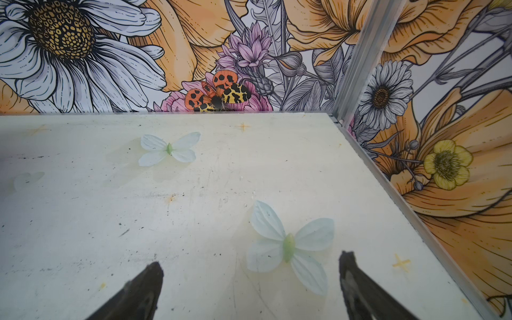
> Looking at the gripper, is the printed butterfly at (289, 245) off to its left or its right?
Right.
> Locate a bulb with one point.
Bulb not visible.
